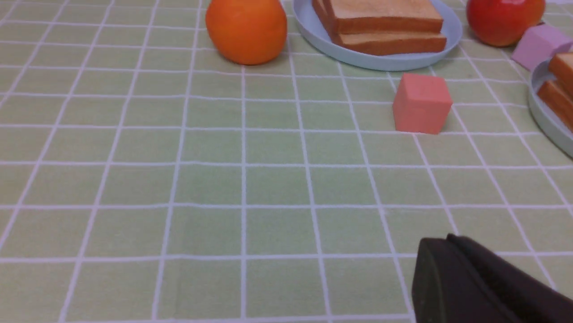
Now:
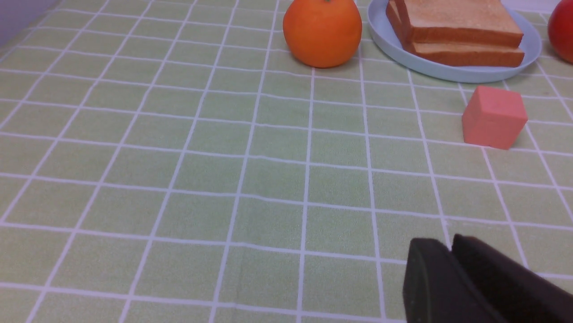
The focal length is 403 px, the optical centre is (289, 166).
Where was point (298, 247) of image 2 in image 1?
[239, 253]
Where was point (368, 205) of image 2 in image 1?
[307, 202]
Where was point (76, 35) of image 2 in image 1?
out of view
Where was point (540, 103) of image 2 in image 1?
[464, 86]
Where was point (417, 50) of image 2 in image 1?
[344, 41]
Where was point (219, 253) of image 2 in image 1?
[154, 268]
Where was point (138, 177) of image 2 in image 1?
[59, 197]
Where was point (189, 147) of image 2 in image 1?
[114, 158]
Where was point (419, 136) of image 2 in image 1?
[353, 128]
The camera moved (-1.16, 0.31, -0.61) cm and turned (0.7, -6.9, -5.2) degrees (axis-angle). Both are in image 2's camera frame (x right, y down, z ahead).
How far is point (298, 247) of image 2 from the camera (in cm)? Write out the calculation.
Same point in image 1: (239, 253)
Lens distortion: small
Corrected for the turn = (239, 253) rotated by (-0.7, 6.9, 5.2) degrees = (280, 255)
Shift in x = 280 − 298 = -18 px
Pixels from centre = 280 − 289 = -9 px
Depth = (focal length × move right − pixels from centre × move ahead) ÷ shift = (403 × (-1.16) − (-9) × (-0.61)) ÷ (-18) = (-467.48 − 5.49) ÷ (-18) = -472.97 ÷ (-18) = 26.3 cm
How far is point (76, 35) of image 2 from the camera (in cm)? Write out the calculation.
Same point in image 1: out of view, so can't triangulate
Depth by eye ≈ 41.1 cm
